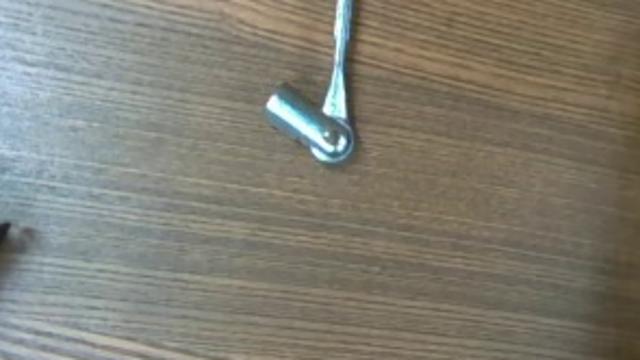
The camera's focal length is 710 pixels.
**Please verify whether the lens is less than 560 mm from point 437,241. Yes or no?**
Yes

**What's the range from the camera to point 131,185? Roughly is fine. Reply in plain English.**
Depth: 272 mm.

**How far would I have to move to get from point 9,189 to point 523,356 in a straight line? Roughly is fine. Reply in plain English.**
Close to 207 mm.

**Taking depth into account, what's the distance between point 437,241 and point 131,185? Roughly is fine. Reply in plain English.**
Close to 119 mm.

**What's the length of the vector from point 372,98 to point 337,72? Roughly is fine. Reply in plain English.**
I get 18 mm.

**what is distance of point 9,189 to the camera
Roughly is fine. Reply in plain English.**
Somewhere near 269 mm.

**Where along the depth axis is point 337,72, counting from the camera? Roughly is fine. Reply in plain English.**
Maybe 271 mm.

